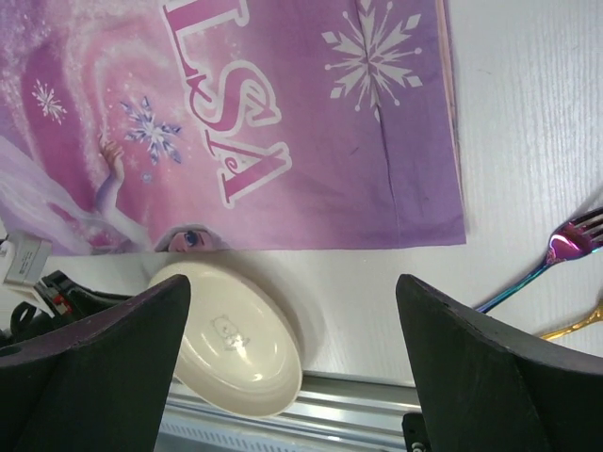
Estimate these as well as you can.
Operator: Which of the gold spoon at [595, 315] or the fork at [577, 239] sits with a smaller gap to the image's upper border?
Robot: the fork
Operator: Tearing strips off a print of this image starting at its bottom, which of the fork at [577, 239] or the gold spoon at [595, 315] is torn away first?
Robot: the gold spoon
